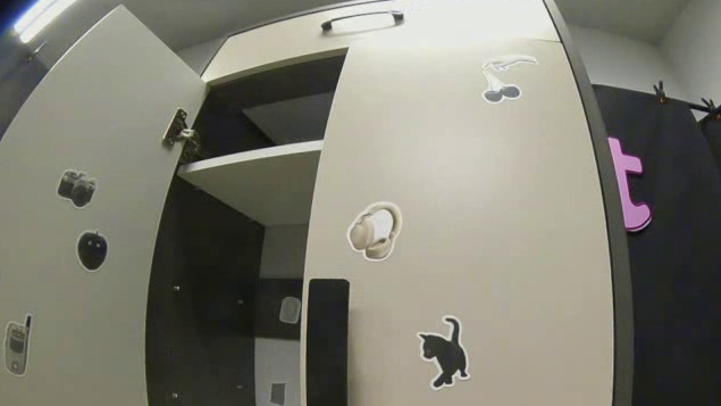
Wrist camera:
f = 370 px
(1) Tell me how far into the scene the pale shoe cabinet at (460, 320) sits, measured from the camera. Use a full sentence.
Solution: The scene depth at the pale shoe cabinet at (460, 320) is 25.1 cm.
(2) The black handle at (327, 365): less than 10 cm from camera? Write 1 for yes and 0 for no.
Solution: 0
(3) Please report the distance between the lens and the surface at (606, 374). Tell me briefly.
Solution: The surface at (606, 374) sits 19.8 cm from the camera.
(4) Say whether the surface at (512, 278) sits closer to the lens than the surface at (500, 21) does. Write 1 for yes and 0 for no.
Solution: 1
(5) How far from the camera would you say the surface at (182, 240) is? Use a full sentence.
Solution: The z-distance from the camera to the surface at (182, 240) is 46.7 cm.
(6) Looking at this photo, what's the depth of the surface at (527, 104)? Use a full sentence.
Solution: The range from the camera to the surface at (527, 104) is 32.0 cm.
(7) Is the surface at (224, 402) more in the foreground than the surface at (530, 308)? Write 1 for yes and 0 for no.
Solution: 0
